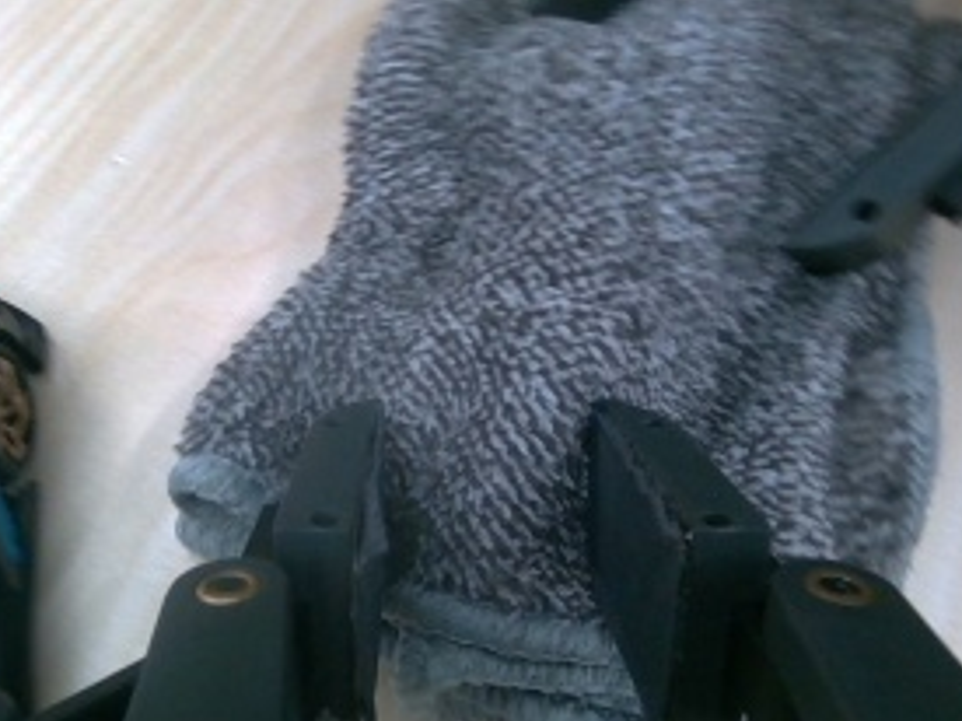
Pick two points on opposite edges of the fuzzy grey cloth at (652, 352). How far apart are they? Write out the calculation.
True span ≈ 9.2 cm
Edges: (302, 277), (934, 414)
Span in the image = sqrt((934 - 302)^2 + (414 - 277)^2) = 647 px
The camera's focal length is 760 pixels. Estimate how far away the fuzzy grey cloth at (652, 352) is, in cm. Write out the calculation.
Depth = focal length * true span / span in the image = 760 * 9.2 / 647 = 10.8 cm
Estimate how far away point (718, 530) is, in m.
0.067
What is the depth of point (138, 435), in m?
0.135
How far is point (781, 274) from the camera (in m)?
0.110
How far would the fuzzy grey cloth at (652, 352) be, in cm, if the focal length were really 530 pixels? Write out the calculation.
Depth = focal length * true span / span in the image = 530 * 9.2 / 647 = 7.5 cm
